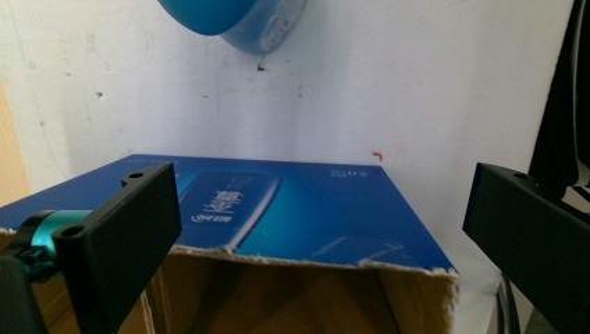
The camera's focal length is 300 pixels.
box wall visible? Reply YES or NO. YES
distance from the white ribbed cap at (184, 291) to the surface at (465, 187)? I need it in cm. not in frame
